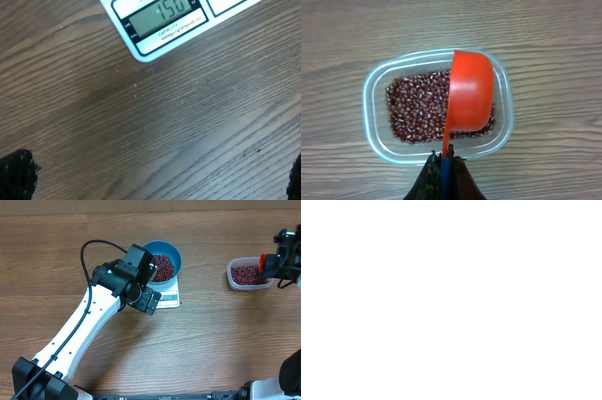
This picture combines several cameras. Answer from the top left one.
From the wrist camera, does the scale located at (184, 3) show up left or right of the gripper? Right
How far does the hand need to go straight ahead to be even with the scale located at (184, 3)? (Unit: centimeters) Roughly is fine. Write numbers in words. Seventeen centimetres
